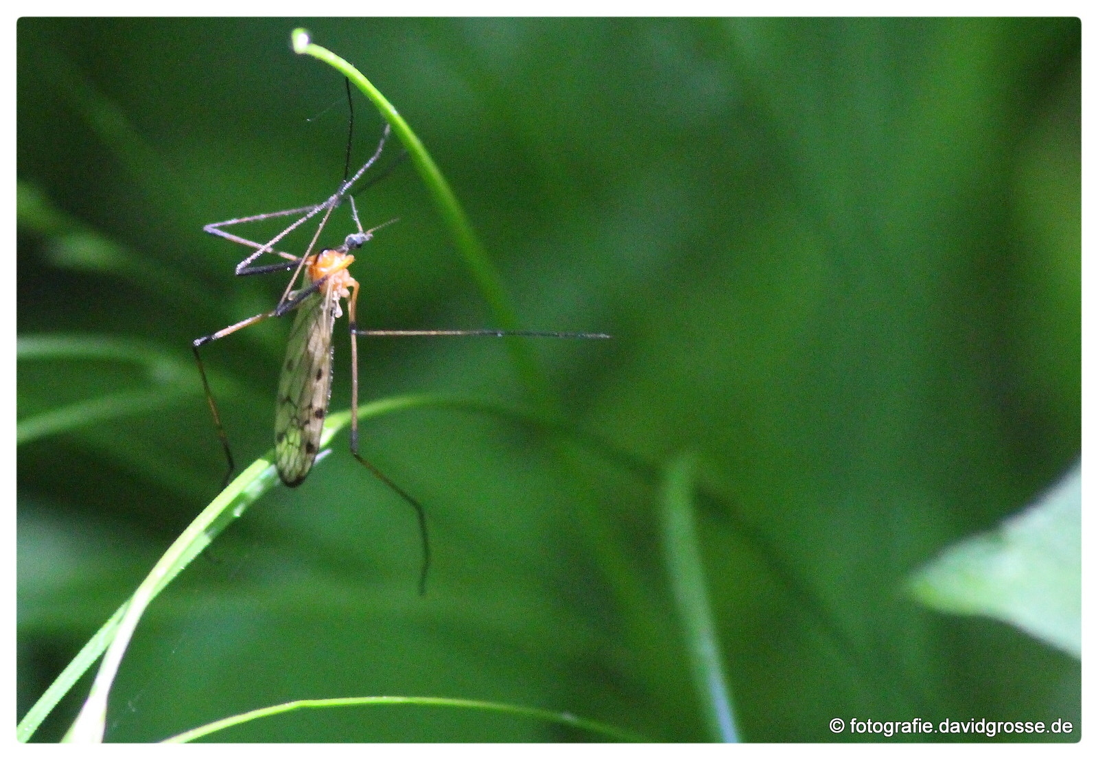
Prompt: Along the viewing direction, how far away is the crane fly?
Options: 21.2 cm | 9.7 cm | 4.5 cm
Response: 9.7 cm

Prompt: Is the crane fly small enough across to fit a 4 cm opening?
Options: No | Yes
Response: Yes

Prompt: I'd like to know the distance between the crane fly at 316,337 and the blurred green leaf at 1019,570.
Options: 4.8 cm | 1.7 cm | 2.8 cm
Response: 4.8 cm

